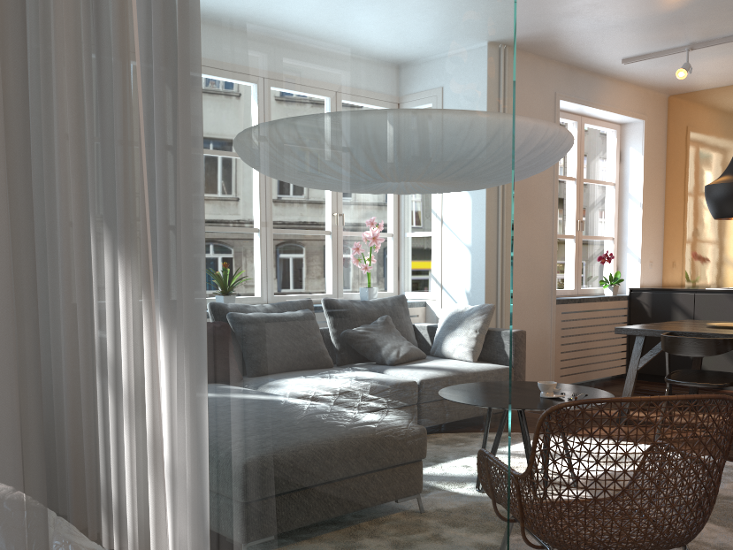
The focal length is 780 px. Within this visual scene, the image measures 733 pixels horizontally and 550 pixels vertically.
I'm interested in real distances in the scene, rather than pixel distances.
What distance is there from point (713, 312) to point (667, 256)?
1.17 metres

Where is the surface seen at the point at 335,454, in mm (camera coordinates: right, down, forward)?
(-83, 480, 2064)

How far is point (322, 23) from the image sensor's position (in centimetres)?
208

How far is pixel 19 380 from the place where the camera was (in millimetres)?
939

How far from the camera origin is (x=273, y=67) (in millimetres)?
2243

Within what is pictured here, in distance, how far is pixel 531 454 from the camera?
234 centimetres

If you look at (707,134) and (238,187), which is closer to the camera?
(238,187)

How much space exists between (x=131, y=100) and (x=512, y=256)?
2.81 ft

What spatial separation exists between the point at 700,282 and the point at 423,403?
6.70 meters

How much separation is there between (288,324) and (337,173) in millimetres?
458

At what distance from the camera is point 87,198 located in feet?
3.34

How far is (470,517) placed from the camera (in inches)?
67.7

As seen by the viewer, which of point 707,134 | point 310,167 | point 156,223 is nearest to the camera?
point 310,167

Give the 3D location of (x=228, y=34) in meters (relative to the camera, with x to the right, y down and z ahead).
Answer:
(-0.41, -0.72, 2.41)

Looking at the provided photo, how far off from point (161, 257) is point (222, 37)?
2.29 feet

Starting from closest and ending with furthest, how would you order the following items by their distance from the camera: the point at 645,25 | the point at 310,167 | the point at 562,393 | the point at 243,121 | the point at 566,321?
1. the point at 310,167
2. the point at 243,121
3. the point at 562,393
4. the point at 645,25
5. the point at 566,321

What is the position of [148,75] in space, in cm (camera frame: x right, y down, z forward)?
(-69, -63, 255)

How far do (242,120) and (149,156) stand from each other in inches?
15.3

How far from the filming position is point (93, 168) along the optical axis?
102 cm

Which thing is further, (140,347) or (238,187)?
(238,187)

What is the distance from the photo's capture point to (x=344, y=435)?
80.2 inches

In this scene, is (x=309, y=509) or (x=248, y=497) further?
(x=248, y=497)

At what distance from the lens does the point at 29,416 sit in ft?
3.11
